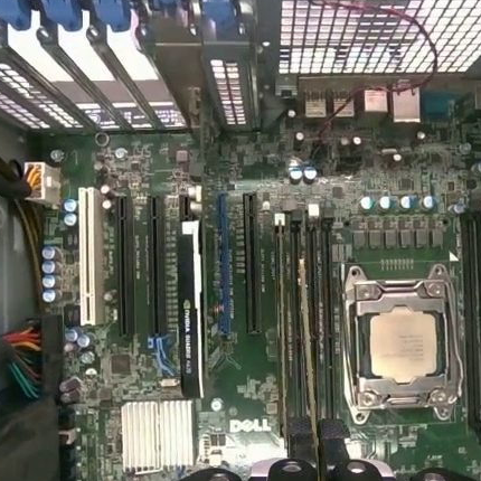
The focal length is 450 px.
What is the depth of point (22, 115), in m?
0.254
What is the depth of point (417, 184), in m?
0.296
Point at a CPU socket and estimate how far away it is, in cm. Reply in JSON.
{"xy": [401, 342], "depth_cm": 28.5}
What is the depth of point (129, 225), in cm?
28.5
